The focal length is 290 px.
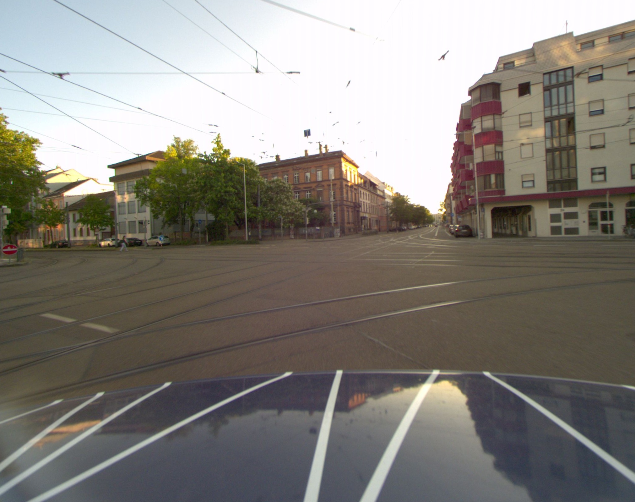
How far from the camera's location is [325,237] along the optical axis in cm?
4438

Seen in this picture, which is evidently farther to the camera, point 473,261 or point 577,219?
point 577,219

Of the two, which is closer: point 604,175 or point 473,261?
point 473,261

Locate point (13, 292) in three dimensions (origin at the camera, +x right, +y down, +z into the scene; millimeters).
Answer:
(-9678, 1264, 10167)

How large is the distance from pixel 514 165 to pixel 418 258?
18824 millimetres

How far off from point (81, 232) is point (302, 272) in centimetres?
7425

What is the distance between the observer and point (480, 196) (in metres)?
25.0

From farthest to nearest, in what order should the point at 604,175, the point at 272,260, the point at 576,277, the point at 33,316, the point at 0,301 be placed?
the point at 604,175 → the point at 272,260 → the point at 0,301 → the point at 576,277 → the point at 33,316

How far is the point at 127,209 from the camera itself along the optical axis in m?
56.3

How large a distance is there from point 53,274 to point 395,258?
53.5 feet

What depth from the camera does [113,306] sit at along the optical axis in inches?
295

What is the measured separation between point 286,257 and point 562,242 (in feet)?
57.9

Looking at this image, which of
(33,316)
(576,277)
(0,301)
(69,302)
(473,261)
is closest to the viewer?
(33,316)

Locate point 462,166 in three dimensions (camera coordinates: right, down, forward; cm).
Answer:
(1969, -1137, 3648)

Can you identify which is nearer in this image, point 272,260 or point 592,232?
point 272,260

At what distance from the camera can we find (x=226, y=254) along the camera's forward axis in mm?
21415

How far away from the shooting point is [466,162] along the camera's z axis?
3605 cm

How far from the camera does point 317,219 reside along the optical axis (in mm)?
50837

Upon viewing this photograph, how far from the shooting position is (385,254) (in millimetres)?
16351

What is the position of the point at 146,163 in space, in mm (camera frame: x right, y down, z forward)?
(-30329, -15702, 52653)

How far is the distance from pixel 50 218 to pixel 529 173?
260 ft

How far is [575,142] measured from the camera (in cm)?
2212

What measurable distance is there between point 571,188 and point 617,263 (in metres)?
18.3
